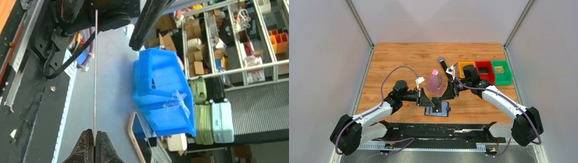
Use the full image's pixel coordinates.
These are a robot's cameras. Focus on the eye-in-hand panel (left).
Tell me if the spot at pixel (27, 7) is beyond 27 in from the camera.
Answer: Nope.
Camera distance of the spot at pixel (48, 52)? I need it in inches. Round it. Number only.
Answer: 17
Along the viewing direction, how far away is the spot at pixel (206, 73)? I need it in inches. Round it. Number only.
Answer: 189
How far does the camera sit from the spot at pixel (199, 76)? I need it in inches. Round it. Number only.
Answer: 189
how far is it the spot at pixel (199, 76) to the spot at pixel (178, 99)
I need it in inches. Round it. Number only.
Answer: 162
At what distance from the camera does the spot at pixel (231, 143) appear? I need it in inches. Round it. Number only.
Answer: 175
